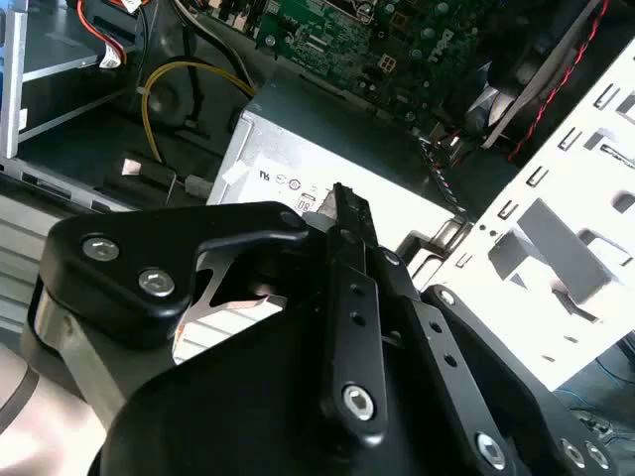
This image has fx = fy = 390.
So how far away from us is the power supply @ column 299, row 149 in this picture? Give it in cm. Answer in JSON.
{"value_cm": 20.9}
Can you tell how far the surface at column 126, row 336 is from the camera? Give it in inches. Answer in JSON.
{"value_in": 2.8}
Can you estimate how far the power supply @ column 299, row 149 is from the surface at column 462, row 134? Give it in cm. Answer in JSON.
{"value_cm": 14.8}
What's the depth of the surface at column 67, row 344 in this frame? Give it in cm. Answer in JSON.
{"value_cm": 7.5}
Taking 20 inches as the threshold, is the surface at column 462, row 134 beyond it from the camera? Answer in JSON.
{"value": false}
